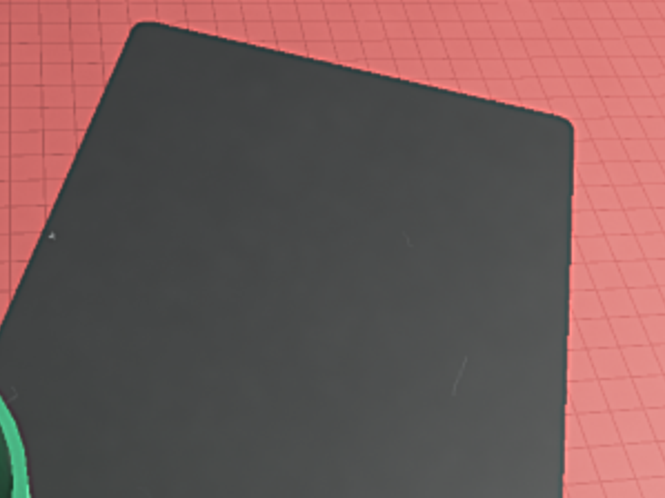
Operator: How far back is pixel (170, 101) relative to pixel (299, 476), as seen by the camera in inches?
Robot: 3.7 inches
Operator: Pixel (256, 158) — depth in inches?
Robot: 17.4 inches
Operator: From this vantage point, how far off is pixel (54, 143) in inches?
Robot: 16.9 inches
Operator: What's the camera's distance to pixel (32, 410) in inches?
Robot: 14.1 inches
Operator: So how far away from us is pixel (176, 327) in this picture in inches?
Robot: 15.2 inches
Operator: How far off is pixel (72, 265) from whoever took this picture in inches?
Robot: 15.6 inches
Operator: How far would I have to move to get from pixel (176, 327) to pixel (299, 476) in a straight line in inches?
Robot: 2.8 inches
